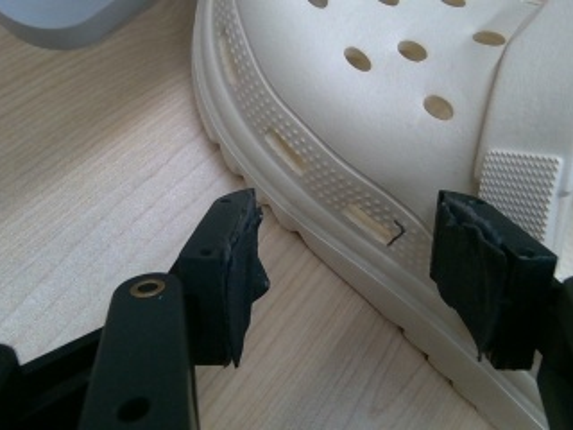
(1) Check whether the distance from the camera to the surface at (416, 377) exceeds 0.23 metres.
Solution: no
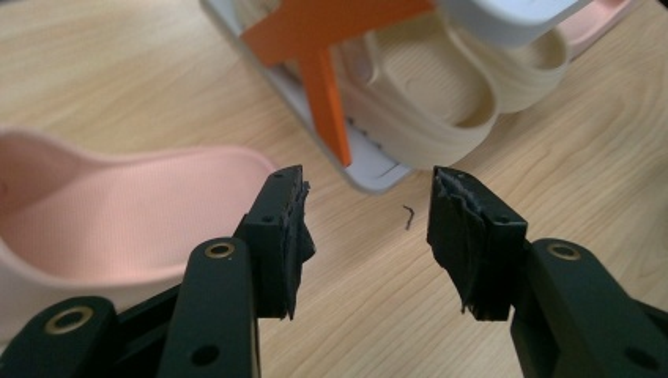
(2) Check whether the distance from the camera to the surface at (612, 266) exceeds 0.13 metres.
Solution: yes
